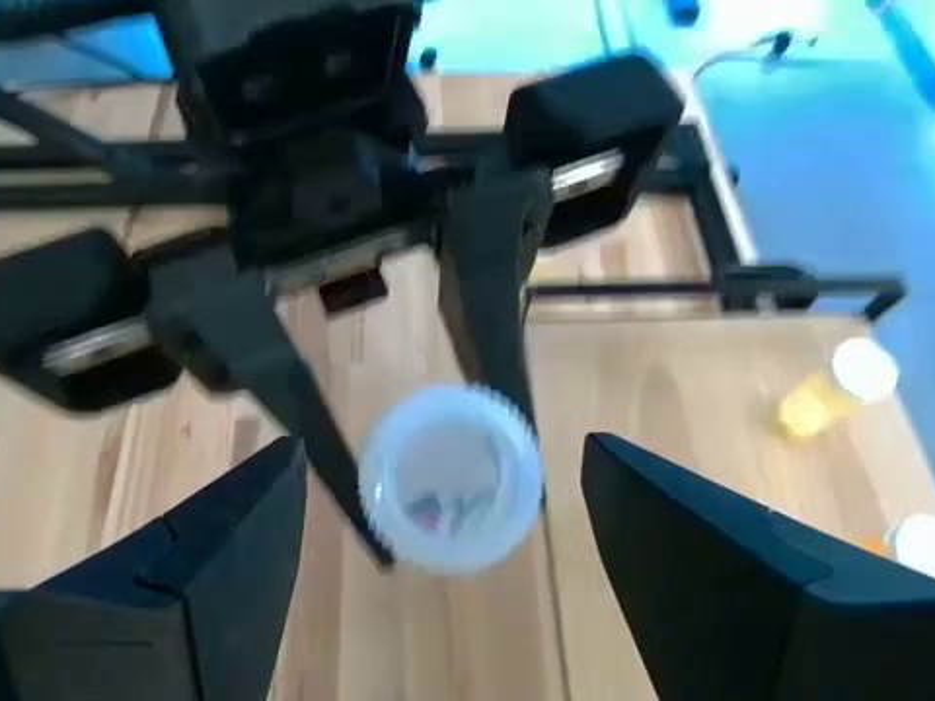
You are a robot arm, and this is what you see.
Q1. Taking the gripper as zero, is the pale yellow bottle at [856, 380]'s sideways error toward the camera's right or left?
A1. Right.

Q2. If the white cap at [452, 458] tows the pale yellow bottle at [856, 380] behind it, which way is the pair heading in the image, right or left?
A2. Left.

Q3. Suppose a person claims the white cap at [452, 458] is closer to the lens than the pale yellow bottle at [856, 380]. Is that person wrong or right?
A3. Right.

